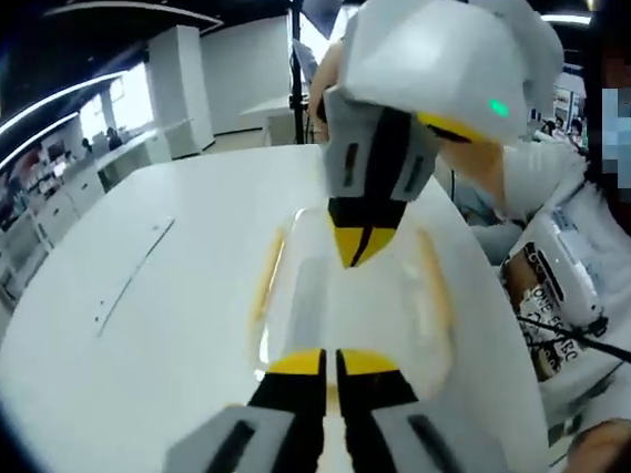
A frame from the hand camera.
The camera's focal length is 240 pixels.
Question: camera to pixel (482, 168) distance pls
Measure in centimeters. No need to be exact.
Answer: That's 27 cm.

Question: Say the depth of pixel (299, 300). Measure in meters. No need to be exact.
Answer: Its depth is about 0.26 m.

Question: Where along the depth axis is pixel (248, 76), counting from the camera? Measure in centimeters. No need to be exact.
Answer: About 364 cm from the camera.

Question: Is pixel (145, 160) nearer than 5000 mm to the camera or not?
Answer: yes

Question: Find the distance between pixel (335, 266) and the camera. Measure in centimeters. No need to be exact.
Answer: Roughly 30 cm.

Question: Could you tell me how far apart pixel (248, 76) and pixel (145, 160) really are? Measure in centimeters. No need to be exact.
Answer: approx 269 cm

